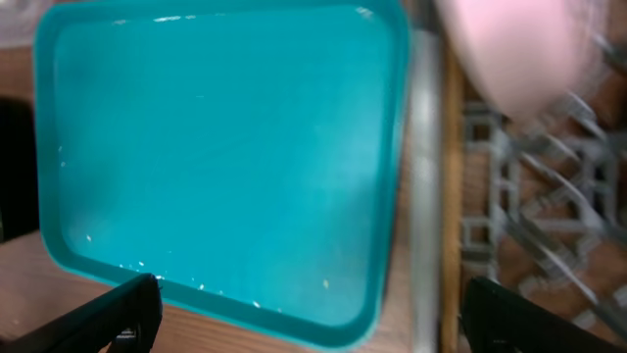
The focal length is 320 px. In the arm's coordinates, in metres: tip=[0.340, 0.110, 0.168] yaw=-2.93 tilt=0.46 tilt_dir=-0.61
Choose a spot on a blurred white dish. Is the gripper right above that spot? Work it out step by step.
Blurred white dish: pixel (519, 49)
Where the gripper would land: (378, 199)
Gap right in the image ≈ 0.056 m
Gap up in the image ≈ 0.072 m
Image right, in the arm's axes = (cos(yaw), sin(yaw)) = (cos(-2.93), sin(-2.93)) = (-0.978, -0.210)
Image up, in the arm's axes = (-sin(yaw), cos(yaw)) = (0.210, -0.978)
Move = gap right × image right + gap up × image up = 0.056 × (-0.978, -0.210) + 0.072 × (0.210, -0.978) = (-0.040, -0.082) m
Target = tip + move = (0.340, 0.110) + (-0.040, -0.082) = (0.300, 0.028) m
Distance to move = √((-0.040)² + (-0.082)²) = 0.091 m
Lined up (within 0.02 m)? 0.091 ≥ 0.02, so no
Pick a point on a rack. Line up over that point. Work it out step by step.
Rack: pixel (529, 216)
Where the gripper would land: (378, 199)
Gap right in the image ≈ 0.102 m
Gap up in the image ≈ -0.005 m
Image right, in the arm's axes = (cos(yaw), sin(yaw)) = (cos(-2.93), sin(-2.93)) = (-0.978, -0.210)
Image up, in the arm's axes = (-sin(yaw), cos(yaw)) = (0.210, -0.978)
Move = gap right × image right + gap up × image up = 0.102 × (-0.978, -0.210) + (-0.005) × (0.210, -0.978) = (-0.101, -0.017) m
Target = tip + move = (0.340, 0.110) + (-0.101, -0.017) = (0.239, 0.093) m
Distance to move = √((-0.101)² + (-0.017)²) = 0.102 m
Lined up to begin with (within 0.02 m)? 0.102 ≥ 0.02, so no
